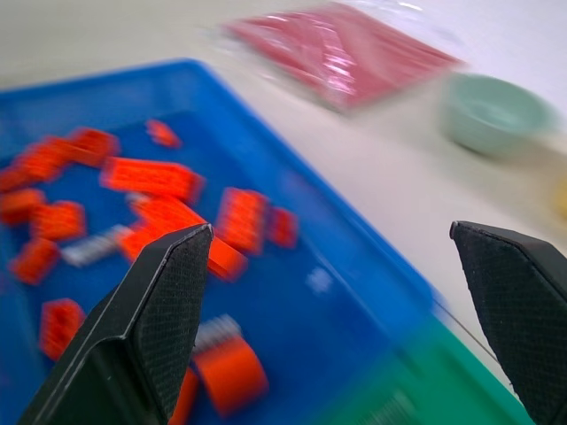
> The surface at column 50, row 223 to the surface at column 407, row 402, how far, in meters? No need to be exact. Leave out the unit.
0.28
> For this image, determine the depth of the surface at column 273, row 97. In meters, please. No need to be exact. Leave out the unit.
0.44
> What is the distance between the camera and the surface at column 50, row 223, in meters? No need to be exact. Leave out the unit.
0.27
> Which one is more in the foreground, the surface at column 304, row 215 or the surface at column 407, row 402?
surface at column 407, row 402
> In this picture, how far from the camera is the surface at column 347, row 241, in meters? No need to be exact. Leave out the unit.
0.25
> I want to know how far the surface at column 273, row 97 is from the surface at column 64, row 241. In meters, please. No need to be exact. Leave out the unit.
0.29
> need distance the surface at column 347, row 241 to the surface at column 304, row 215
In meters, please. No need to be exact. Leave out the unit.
0.05
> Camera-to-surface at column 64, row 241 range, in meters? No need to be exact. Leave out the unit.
0.27
